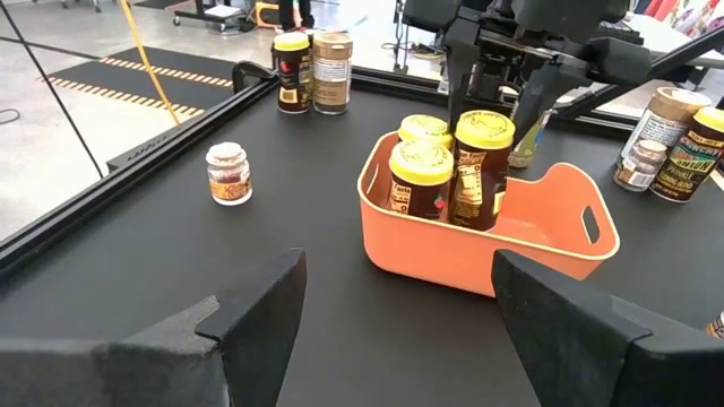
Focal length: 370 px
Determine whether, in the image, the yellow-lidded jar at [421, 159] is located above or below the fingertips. Above.
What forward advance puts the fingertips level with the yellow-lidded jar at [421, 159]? 17.7 centimetres.
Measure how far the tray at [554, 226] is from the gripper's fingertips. 31.8 centimetres.
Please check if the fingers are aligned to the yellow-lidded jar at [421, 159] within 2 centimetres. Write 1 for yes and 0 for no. 0
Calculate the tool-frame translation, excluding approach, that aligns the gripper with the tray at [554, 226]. Right 18.2 centimetres, then down 8.9 centimetres.
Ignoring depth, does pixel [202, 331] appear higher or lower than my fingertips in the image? Lower.
